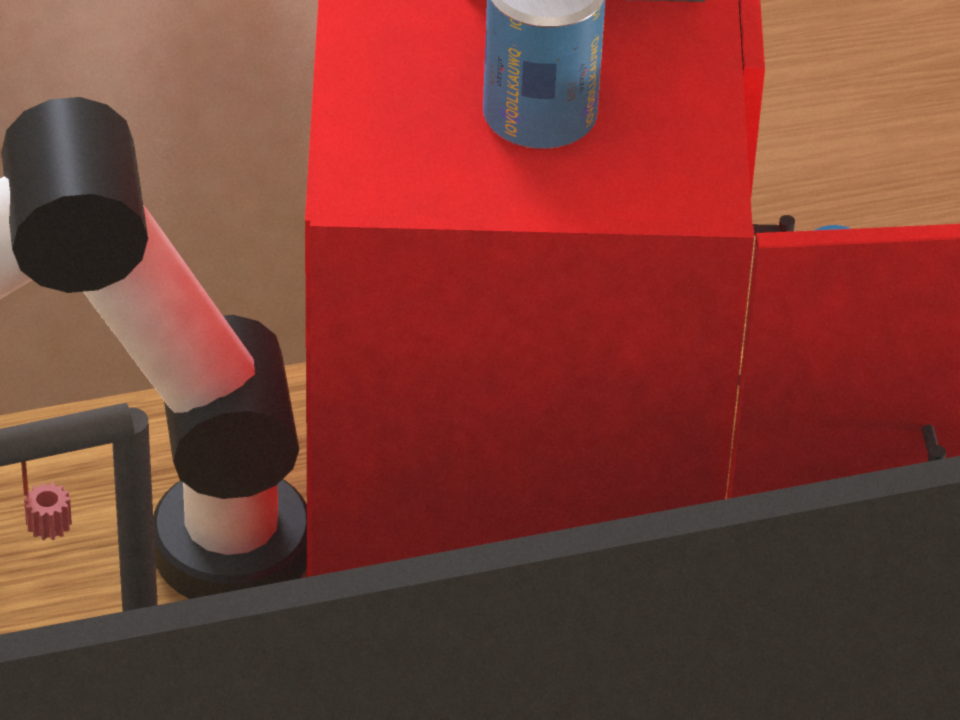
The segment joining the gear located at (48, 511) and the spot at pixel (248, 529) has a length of 0.37 meters.
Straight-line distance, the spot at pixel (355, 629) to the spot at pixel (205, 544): 0.65 meters.
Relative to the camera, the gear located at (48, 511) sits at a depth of 2.38 meters.
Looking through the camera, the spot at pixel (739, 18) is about 2.49 meters away.
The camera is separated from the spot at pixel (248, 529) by 2.74 meters.
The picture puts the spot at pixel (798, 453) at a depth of 2.47 meters.
